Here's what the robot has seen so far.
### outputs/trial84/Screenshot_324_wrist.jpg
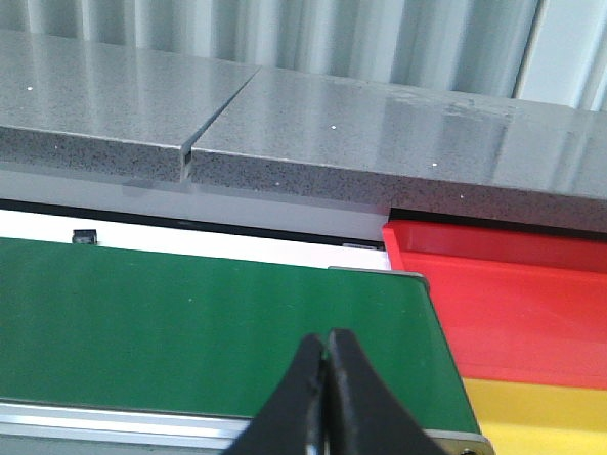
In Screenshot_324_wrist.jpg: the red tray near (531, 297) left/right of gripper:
right
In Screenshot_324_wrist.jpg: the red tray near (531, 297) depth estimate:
51 cm
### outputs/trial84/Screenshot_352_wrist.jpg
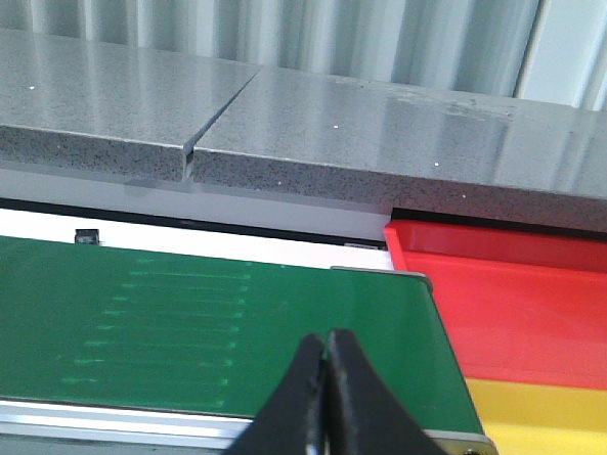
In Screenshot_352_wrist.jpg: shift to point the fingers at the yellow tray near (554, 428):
right by 15 cm / down by 18 cm
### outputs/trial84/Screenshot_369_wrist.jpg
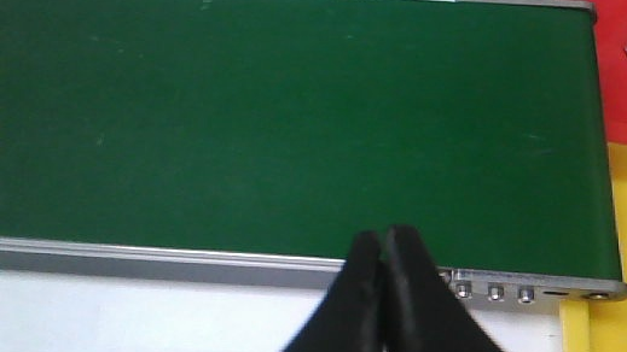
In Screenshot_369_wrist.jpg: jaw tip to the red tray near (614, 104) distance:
30 cm
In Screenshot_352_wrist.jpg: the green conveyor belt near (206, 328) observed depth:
30 cm
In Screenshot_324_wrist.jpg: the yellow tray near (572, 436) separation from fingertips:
30 cm
